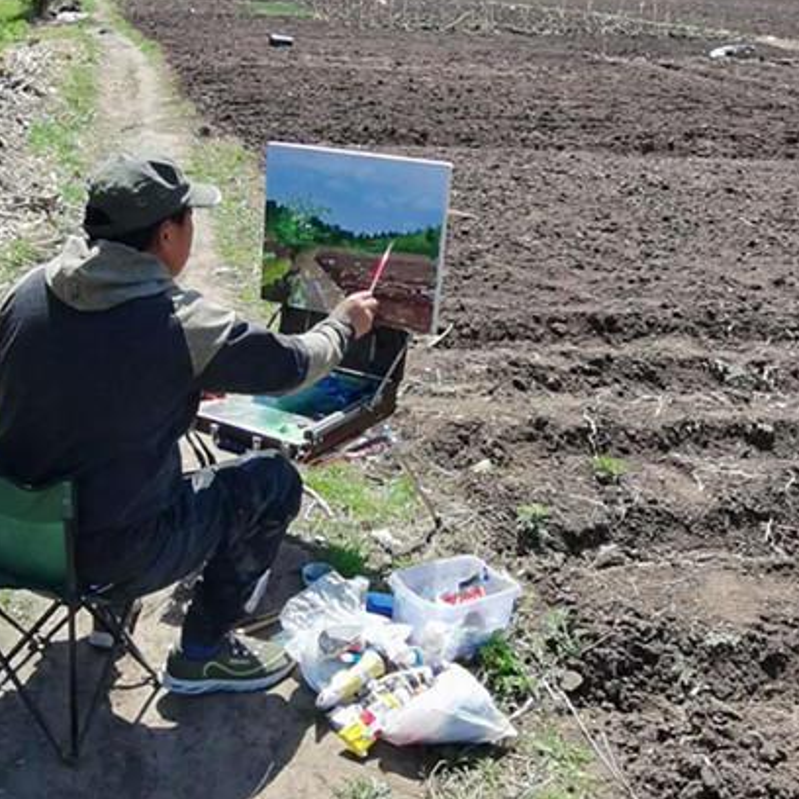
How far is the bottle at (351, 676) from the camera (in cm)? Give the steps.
Endpoints: (317, 707), (382, 657)
True size ≈ 28.2 cm
Size in the image = √((382 − 317)² + (707 − 657)²) = 82 px
Focal length ≈ 1030 px
Distance from the camera = focal length × true size / size in the image = 1030 × 28.2 / 82 = 354.2 cm
